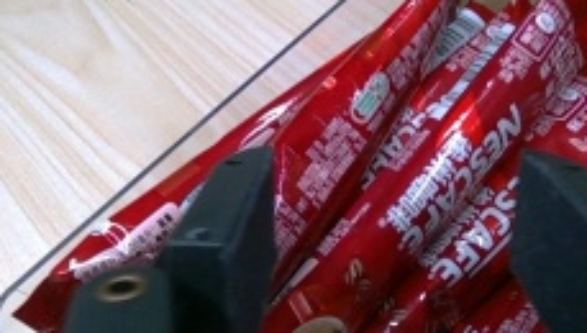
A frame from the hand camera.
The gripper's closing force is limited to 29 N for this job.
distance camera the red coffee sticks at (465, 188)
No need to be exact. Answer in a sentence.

The red coffee sticks at (465, 188) has a depth from the camera of 11 centimeters.

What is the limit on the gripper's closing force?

29 N

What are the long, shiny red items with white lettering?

They are Nescafe coffee stick packets.

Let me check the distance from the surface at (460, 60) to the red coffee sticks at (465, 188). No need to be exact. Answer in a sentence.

The surface at (460, 60) and the red coffee sticks at (465, 188) sit about 5 centimeters from each other.

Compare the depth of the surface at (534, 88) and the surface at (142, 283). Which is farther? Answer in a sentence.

Checking the surface at (534, 88) against the surface at (142, 283), the farther from the camera turns out to be the surface at (534, 88).

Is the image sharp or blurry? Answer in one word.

Blurry

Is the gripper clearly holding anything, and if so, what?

Nothing clearly held

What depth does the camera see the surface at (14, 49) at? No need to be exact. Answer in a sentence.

The camera sees the surface at (14, 49) at a depth of 27 centimeters.

